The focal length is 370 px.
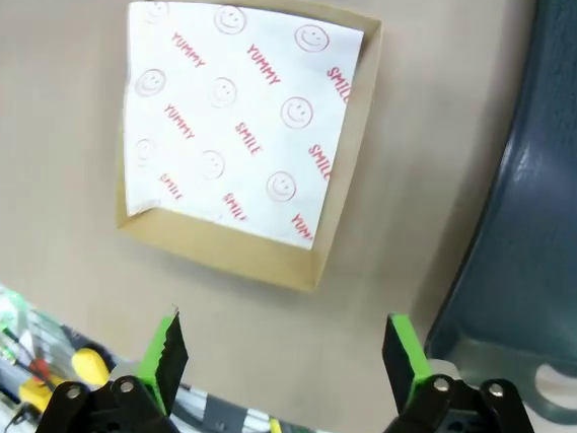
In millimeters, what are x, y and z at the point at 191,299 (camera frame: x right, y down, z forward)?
(-69, 59, 253)

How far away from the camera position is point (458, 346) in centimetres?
20.7

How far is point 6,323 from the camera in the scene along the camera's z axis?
49.2 cm

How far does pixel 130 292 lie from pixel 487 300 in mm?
254

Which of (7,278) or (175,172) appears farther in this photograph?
(7,278)

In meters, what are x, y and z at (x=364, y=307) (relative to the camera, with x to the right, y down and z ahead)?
(0.049, 0.058, 0.227)

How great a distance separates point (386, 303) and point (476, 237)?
74 mm

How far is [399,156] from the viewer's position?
0.197 meters

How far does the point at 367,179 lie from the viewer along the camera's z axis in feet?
0.669

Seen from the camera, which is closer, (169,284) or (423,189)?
(423,189)

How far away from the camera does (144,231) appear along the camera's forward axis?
0.712ft

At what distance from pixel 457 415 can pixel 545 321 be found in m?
0.166

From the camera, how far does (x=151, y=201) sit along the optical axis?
0.748ft

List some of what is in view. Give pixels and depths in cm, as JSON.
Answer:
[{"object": "empty lined box", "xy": [241, 124], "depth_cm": 20.7}]

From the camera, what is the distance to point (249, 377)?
263 mm

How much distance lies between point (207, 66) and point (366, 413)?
264 mm

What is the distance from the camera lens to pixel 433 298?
0.216 meters

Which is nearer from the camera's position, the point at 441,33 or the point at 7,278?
the point at 441,33
